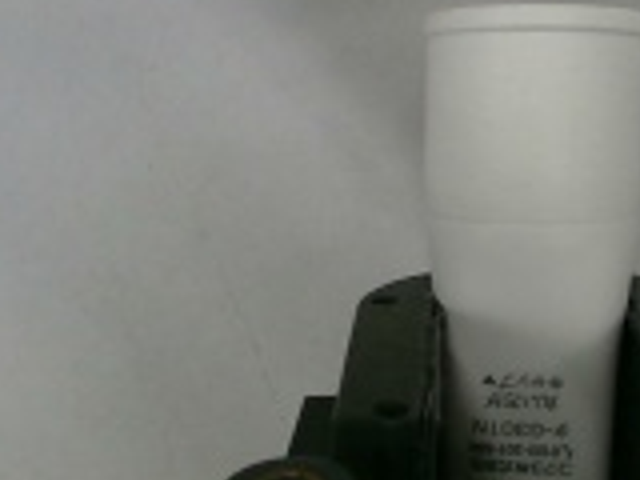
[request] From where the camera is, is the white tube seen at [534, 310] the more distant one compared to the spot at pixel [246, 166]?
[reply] No.
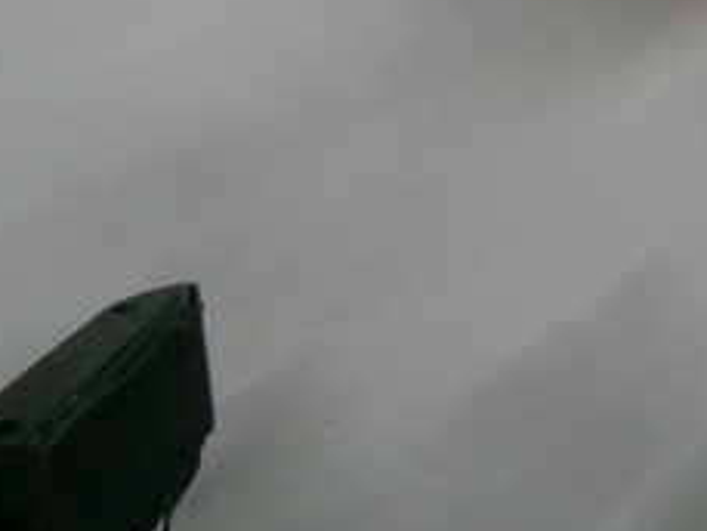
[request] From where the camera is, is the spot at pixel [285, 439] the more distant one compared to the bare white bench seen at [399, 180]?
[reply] No.
